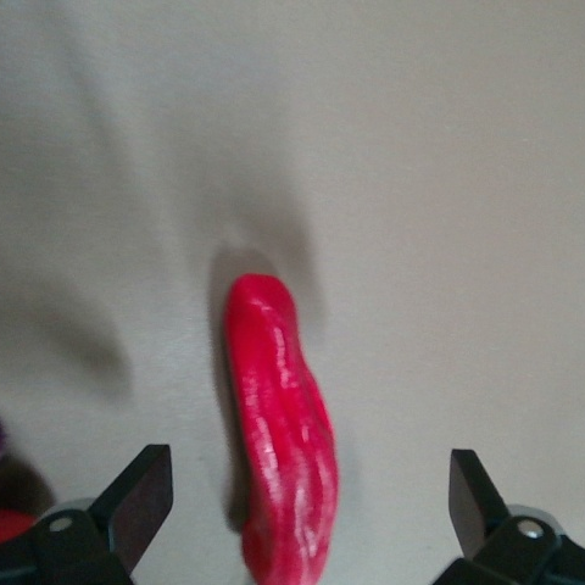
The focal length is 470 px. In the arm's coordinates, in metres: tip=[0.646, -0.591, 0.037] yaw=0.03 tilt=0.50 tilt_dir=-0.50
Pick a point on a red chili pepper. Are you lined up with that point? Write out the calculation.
Red chili pepper: at (284, 419)
Where the gripper would land: (297, 453)
Gap right in the picture: about -0.003 m
Gap up in the picture: about 0.013 m
Picture right, in the arm's axes = (cos(yaw), sin(yaw)) = (cos(0.03), sin(0.03)) = (1.000, 0.030)
Picture up, in the arm's axes = (-sin(yaw), cos(yaw)) = (-0.030, 1.000)
Move = gap right * picture right + gap up * picture up = -0.003 * (1.000, 0.030) + 0.013 * (-0.030, 1.000) = (-0.003, 0.013) m
Goal = tip + move = (0.646, -0.591) + (-0.003, 0.013) = (0.643, -0.578) m
Length of the move = sqrt((-0.003)^2 + 0.013^2) = 0.013 m
Lined up (within 0.02 m)? 0.013 < 0.02, so yes
